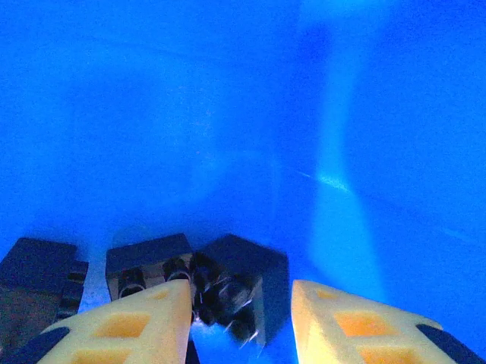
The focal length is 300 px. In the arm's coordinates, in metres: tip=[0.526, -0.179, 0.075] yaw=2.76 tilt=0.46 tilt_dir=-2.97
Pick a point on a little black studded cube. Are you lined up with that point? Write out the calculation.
Little black studded cube: at (254, 265)
Spot straight below the gripper: (226, 276)
Offset right in the image: about 0.011 m
Offset up in the image: about 0.002 m
Image right, in the arm's axes = (cos(yaw), sin(yaw)) = (cos(2.76), sin(2.76)) = (-0.928, 0.372)
Image up, in the arm's axes = (-sin(yaw), cos(yaw)) = (-0.372, -0.928)
Move = offset right * image right + offset up * image up = 0.011 * (-0.928, 0.372) + 0.002 * (-0.372, -0.928) = (-0.011, 0.002) m
Target = tip + move = (0.526, -0.179) + (-0.011, 0.002) = (0.515, -0.177) m
Length of the move = sqrt((-0.011)^2 + 0.002^2) = 0.011 m
Lined up (within 0.02 m)? 0.011 < 0.02, so yes
